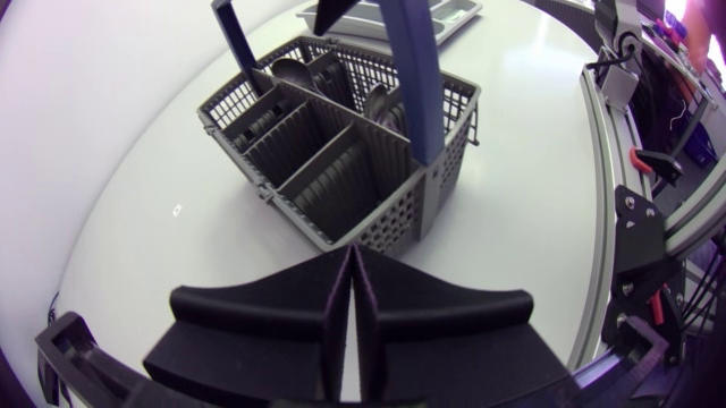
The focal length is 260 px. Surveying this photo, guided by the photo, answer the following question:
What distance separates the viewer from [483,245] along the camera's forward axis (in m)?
0.210

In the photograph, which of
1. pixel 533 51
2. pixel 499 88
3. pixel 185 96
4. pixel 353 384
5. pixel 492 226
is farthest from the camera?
pixel 185 96

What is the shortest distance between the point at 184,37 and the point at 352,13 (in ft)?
1.510

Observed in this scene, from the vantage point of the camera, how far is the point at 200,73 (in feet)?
1.971

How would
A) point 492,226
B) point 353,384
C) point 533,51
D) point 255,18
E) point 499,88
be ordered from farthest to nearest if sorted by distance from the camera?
point 255,18
point 533,51
point 499,88
point 492,226
point 353,384

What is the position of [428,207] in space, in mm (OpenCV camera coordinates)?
(55, 17, 181)

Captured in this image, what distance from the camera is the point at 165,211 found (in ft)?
1.057

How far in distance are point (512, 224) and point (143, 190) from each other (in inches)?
22.33

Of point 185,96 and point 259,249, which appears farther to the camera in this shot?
point 185,96

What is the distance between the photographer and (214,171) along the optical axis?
33.9 centimetres

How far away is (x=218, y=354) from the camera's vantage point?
0.034 m

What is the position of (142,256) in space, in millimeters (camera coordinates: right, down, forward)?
(-320, 110, 285)

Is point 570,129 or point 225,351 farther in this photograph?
point 570,129

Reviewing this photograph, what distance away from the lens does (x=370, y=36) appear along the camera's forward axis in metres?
0.449

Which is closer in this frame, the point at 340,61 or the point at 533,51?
the point at 340,61

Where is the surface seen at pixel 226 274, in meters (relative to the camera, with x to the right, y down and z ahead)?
(-0.138, 0.099, 0.246)

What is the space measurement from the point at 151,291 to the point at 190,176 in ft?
0.622

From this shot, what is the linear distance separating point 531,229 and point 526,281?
5.3 centimetres

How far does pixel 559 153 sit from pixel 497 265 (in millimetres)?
172

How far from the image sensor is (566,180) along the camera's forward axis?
0.219 meters

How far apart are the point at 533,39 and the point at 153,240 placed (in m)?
0.800

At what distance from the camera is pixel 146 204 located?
13.49 inches

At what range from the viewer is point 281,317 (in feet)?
0.127
